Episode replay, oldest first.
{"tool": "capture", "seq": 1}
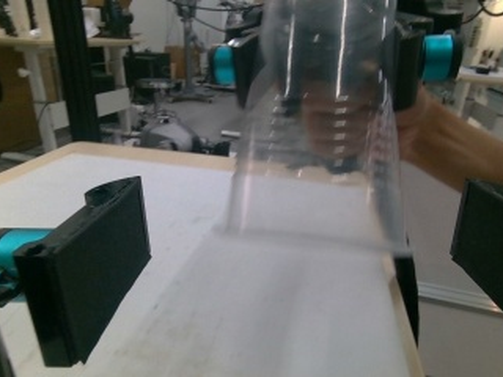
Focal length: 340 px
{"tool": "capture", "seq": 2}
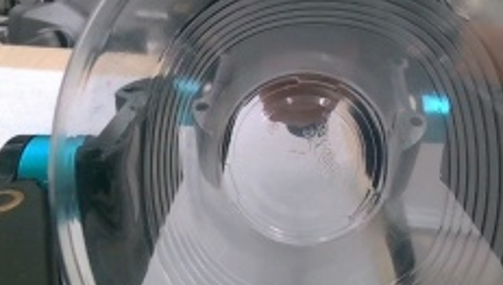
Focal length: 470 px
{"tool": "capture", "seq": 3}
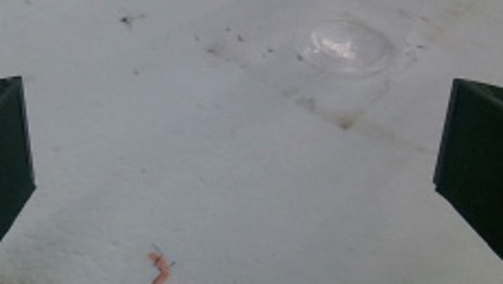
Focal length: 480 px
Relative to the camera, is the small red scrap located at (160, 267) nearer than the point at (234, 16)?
yes
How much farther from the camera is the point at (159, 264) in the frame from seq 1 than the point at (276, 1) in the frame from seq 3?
8.0 centimeters
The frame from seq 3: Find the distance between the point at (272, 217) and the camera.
about 15.8 centimeters
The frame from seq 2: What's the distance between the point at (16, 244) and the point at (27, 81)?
about 46.7 centimeters
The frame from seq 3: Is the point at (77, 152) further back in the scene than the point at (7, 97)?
yes
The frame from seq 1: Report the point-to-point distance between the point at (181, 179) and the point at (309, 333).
about 32.3 centimeters
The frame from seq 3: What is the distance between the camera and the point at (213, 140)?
about 18.0 centimeters
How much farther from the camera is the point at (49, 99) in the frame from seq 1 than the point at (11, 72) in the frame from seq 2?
158.2 centimeters
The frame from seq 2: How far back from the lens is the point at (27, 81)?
about 48.1 centimeters
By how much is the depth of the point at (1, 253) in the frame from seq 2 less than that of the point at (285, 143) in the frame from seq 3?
12.0 centimeters
